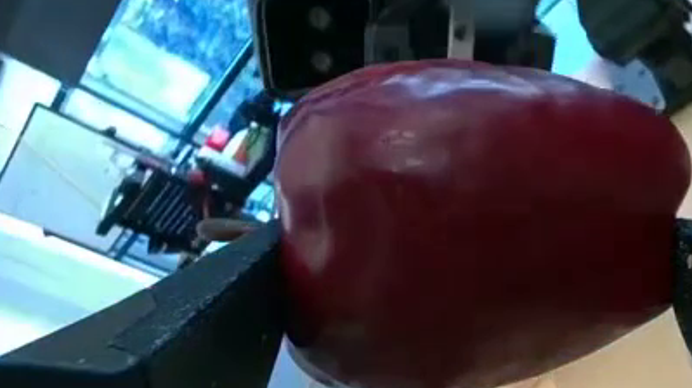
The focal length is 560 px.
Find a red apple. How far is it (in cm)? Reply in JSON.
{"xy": [483, 181], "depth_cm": 8.7}
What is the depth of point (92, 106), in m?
3.76
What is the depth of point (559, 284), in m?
0.09
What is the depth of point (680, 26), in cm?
55.4
